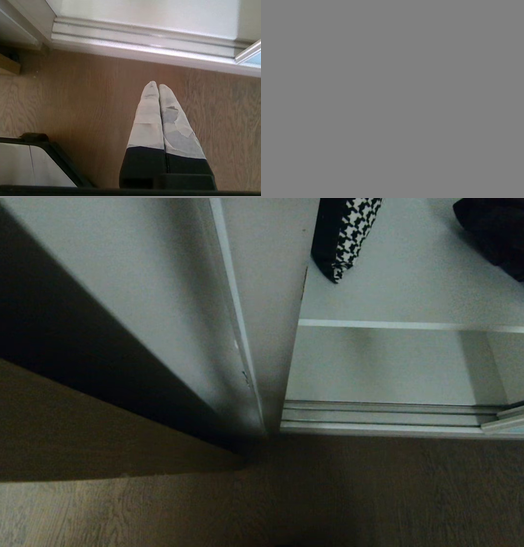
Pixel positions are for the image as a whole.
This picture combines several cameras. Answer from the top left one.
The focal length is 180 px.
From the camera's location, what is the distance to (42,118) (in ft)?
2.12

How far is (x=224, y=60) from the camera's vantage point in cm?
58.8

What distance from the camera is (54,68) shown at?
674 millimetres

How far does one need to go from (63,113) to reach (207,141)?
0.53 meters

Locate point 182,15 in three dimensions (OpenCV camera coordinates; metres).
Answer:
(0.183, -0.291, 0.604)

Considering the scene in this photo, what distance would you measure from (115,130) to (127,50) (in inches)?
11.41

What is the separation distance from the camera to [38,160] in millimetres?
384

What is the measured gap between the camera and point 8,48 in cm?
66.6

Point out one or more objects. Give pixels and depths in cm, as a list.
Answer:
- wood floor [102, 108]: 64.5 cm
- track [142, 41]: 60.5 cm

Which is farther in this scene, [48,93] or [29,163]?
[48,93]

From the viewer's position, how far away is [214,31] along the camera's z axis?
59.0 centimetres

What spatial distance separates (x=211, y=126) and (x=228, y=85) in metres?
0.17

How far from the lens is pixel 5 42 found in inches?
24.54

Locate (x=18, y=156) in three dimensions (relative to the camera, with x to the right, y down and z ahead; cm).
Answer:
(-24.0, 12.6, 38.5)

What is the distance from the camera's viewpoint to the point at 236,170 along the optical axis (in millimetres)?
601

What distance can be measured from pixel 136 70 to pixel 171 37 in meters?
0.17

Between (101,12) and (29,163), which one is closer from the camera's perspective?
(29,163)
